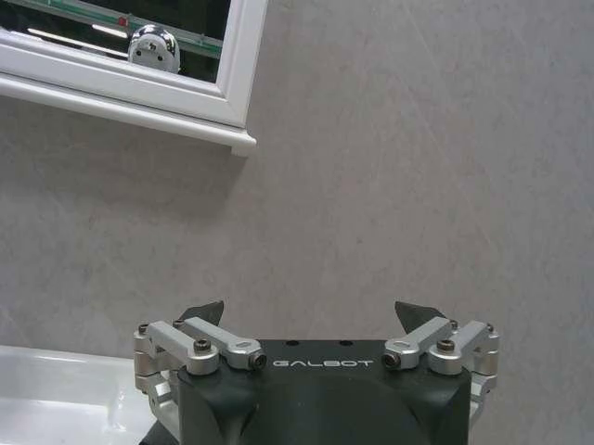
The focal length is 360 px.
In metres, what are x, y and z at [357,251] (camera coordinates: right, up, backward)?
(0.114, -0.050, -0.631)

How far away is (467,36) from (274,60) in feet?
1.179

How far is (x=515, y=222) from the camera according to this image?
683 millimetres

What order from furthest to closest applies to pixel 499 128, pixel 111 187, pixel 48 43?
pixel 499 128, pixel 111 187, pixel 48 43

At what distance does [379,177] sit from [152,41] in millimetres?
408

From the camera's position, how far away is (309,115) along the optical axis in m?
0.604

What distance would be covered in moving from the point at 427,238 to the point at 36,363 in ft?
2.175

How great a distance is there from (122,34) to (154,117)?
13.2cm

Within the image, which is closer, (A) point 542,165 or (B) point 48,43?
(B) point 48,43

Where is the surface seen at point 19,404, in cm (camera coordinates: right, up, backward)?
(-39.2, -26.2, -51.0)

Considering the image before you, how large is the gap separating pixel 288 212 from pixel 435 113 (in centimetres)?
32.2

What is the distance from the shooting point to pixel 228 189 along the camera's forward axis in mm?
586

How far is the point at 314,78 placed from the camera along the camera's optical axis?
60.1 cm

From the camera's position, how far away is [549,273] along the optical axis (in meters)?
0.702

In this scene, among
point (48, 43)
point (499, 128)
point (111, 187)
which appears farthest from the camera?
point (499, 128)

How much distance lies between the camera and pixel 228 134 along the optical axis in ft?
1.570

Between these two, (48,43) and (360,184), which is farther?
(360,184)

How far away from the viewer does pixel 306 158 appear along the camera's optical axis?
60.7 cm

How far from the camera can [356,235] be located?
0.629 metres

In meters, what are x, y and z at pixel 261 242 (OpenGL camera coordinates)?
(-0.052, -0.032, -0.601)

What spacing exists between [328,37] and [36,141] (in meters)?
0.485

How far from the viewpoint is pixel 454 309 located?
2.197ft
